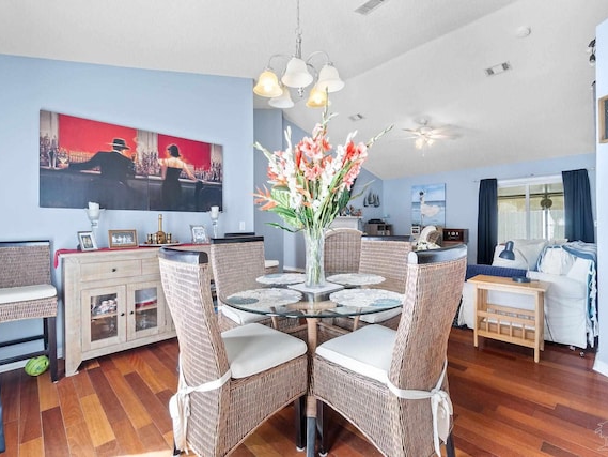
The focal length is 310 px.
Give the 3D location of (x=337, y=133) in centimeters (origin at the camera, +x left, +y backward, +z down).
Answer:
(-65, -603, -185)

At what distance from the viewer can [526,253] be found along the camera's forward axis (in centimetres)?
351

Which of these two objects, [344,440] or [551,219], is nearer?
[344,440]

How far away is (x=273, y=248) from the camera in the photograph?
518 cm

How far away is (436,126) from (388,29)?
8.71ft

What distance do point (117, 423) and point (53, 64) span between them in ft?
9.01

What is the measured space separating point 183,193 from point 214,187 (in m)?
0.36

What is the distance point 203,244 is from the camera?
3096mm

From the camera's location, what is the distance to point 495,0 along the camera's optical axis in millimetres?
2737

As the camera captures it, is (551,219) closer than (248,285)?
No

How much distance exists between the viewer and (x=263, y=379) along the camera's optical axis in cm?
132

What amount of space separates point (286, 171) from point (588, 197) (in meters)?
6.16

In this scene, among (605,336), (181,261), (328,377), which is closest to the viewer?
(181,261)

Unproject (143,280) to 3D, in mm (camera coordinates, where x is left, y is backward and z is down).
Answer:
(1363, -2694, 446)

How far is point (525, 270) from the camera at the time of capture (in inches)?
120

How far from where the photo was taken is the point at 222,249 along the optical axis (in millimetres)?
2135

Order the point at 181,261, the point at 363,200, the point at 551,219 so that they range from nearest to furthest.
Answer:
1. the point at 181,261
2. the point at 551,219
3. the point at 363,200

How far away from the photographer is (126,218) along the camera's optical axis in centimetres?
297

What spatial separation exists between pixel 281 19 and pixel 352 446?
3.04m

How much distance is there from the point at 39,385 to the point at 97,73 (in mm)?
2516

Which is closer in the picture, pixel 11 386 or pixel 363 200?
pixel 11 386

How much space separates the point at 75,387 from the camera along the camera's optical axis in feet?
7.00

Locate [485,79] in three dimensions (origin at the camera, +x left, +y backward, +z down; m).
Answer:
(-2.39, -4.00, -1.95)
